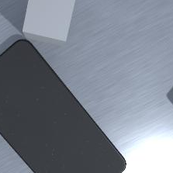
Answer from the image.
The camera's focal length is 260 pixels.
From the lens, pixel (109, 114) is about 24.8 centimetres away.
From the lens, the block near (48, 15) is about 20.3 centimetres away.
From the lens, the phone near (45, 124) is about 23.2 centimetres away.
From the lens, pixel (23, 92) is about 22.8 centimetres away.
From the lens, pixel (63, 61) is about 24.0 centimetres away.
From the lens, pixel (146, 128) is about 25.3 centimetres away.
